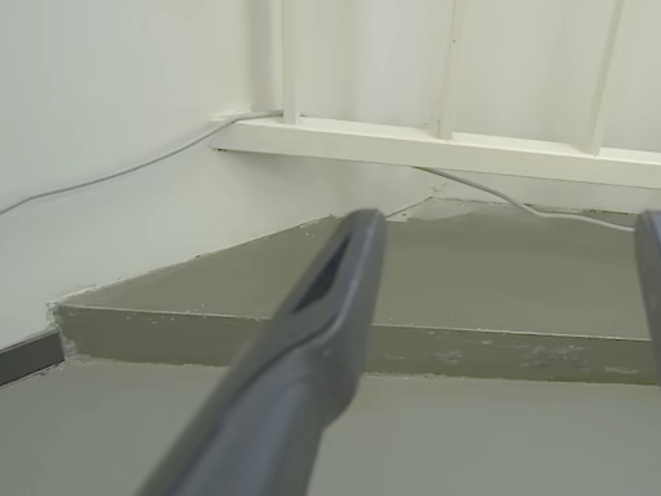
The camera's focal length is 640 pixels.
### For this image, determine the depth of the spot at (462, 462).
About 672 mm.

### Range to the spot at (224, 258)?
About 860 mm.

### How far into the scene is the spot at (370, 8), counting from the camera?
About 822 mm.

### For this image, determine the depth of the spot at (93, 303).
About 781 mm.

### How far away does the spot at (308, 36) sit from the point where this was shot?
About 789 mm.

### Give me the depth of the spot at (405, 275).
About 829 mm.

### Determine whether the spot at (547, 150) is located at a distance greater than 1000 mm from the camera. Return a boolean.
False

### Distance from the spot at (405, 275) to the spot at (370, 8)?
About 355 mm.

